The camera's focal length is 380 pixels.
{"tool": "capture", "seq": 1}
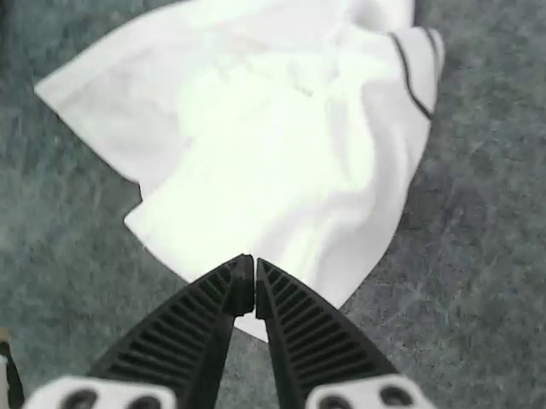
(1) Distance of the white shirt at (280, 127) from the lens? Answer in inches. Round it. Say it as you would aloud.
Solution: nine inches
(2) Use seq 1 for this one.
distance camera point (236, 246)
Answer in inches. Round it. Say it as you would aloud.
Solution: nine inches
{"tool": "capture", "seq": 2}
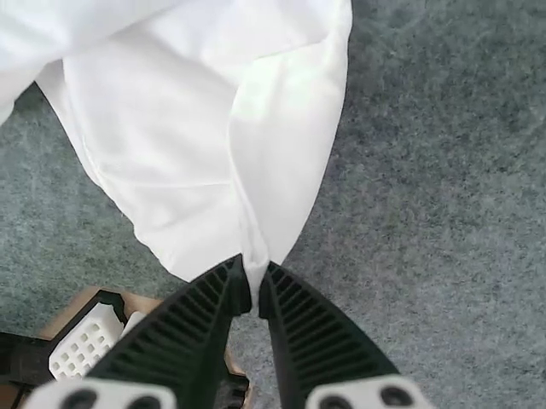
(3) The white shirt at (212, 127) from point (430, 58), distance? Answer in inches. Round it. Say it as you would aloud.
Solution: five inches
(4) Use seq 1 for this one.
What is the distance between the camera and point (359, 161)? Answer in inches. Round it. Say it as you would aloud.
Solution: eight inches
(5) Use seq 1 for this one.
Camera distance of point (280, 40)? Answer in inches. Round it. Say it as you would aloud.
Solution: nine inches
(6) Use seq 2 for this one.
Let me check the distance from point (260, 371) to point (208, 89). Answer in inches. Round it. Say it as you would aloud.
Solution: eight inches
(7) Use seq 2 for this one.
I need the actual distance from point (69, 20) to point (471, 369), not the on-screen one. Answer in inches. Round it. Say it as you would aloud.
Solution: thirteen inches
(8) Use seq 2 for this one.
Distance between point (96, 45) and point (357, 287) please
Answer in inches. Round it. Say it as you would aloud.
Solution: eight inches
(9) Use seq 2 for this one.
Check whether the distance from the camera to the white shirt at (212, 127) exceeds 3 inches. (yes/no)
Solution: yes
